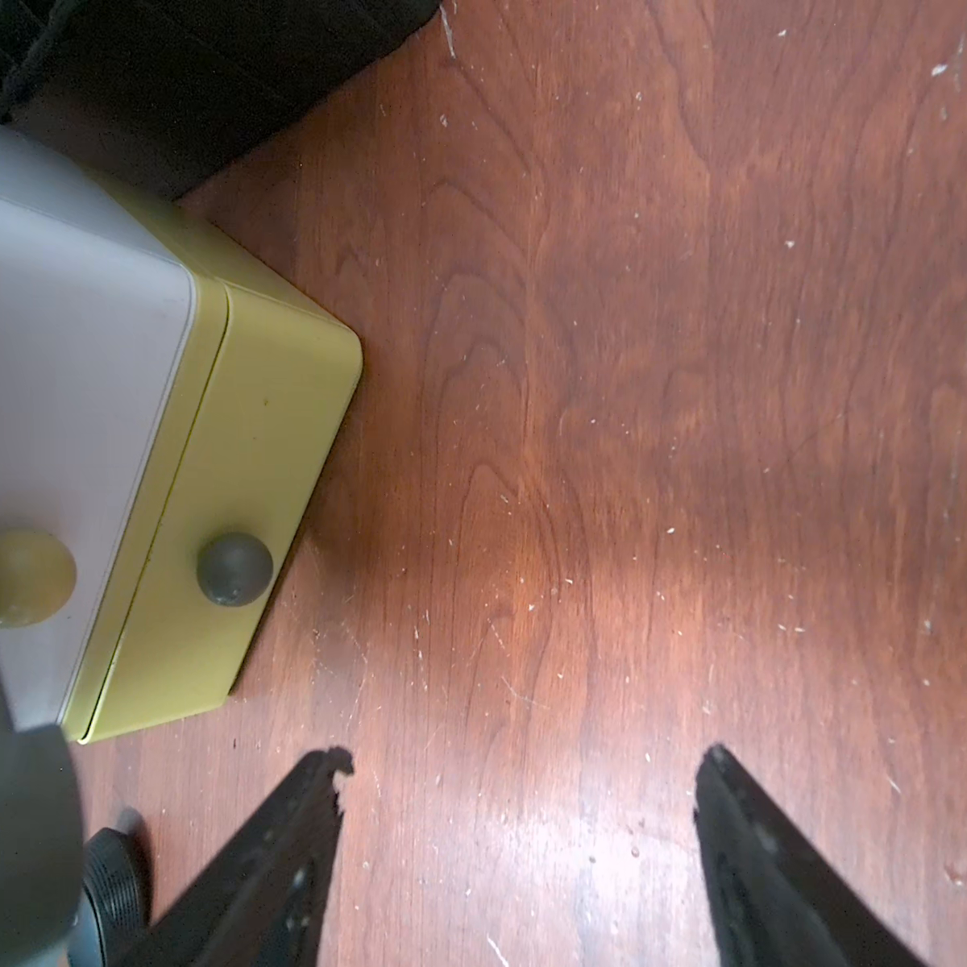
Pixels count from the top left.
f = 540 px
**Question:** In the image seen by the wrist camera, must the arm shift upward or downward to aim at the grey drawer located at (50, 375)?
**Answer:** up

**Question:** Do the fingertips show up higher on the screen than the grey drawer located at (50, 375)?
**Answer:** no

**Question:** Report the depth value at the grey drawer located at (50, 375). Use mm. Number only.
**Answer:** 160

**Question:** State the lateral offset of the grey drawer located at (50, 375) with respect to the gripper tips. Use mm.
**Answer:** left by 140

